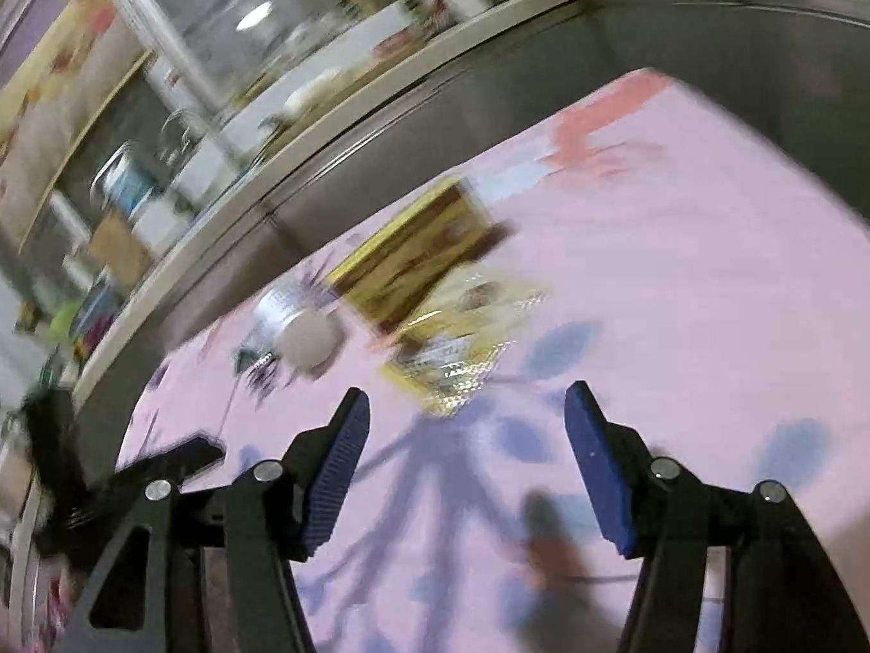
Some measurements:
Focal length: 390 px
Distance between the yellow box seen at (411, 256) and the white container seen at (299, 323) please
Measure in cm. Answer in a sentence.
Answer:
distance from the yellow box seen at (411, 256) to the white container seen at (299, 323) is roughly 11.0cm
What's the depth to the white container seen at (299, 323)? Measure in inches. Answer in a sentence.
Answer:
The range from the camera to the white container seen at (299, 323) is 11.7in.
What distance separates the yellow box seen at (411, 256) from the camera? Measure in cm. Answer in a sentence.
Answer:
The camera sees the yellow box seen at (411, 256) at a depth of 28.0cm.
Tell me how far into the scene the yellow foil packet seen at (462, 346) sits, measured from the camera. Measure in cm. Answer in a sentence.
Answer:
The estimated depth of the yellow foil packet seen at (462, 346) from the camera is 24.1cm.
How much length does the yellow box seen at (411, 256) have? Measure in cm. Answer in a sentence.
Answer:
Taking its longest dimension, the yellow box seen at (411, 256) measures about 11.9cm.
